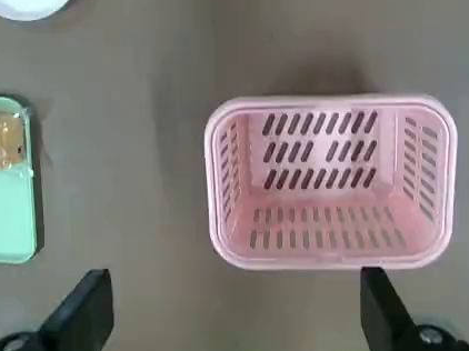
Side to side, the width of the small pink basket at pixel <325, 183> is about eleven inches.
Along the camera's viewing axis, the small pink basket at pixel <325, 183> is twenty-five inches out.
